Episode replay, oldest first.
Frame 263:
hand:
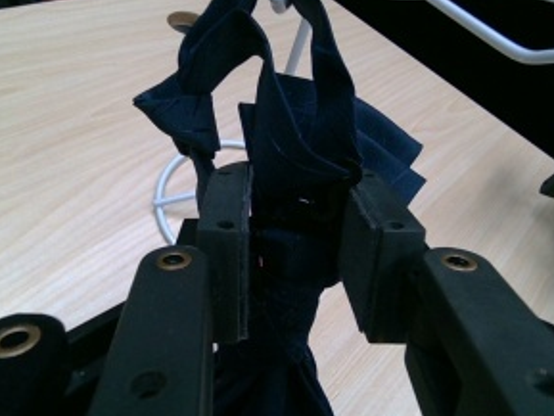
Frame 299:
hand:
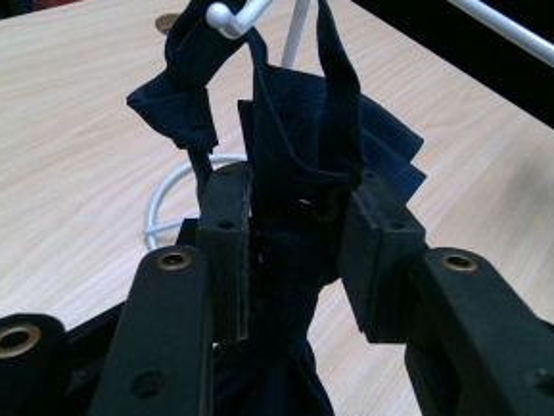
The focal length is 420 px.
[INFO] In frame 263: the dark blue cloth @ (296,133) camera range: 9.9 cm.
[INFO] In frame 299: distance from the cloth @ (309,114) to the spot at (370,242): 4.4 cm.
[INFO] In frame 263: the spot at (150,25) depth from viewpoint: 44.4 cm.
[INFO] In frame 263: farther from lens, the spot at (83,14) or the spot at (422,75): The spot at (422,75).
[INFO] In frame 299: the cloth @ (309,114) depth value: 11.2 cm.
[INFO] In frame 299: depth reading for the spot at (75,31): 39.5 cm.
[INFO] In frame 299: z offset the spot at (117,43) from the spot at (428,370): 32.3 cm.
